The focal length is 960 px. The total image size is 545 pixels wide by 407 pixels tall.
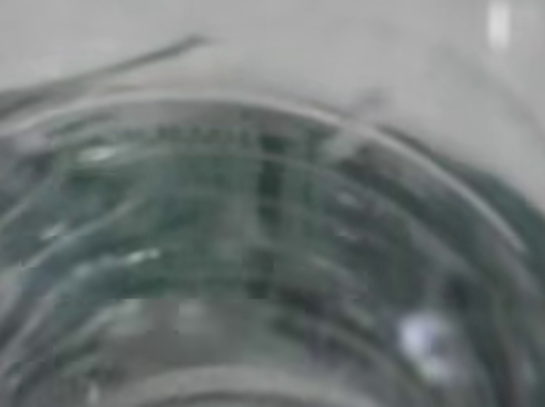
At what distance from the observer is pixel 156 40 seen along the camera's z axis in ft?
0.981

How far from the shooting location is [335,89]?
0.957 feet

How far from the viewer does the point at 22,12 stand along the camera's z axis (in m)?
0.297

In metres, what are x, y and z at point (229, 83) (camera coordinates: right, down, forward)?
(-0.013, -0.035, 0.284)

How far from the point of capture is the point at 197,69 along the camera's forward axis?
11.33 inches

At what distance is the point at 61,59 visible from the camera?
0.280 m

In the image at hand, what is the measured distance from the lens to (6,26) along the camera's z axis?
0.951 ft

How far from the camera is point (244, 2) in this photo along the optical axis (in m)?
0.327

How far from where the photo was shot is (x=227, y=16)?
1.043 ft

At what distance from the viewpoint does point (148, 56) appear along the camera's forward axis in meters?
0.290
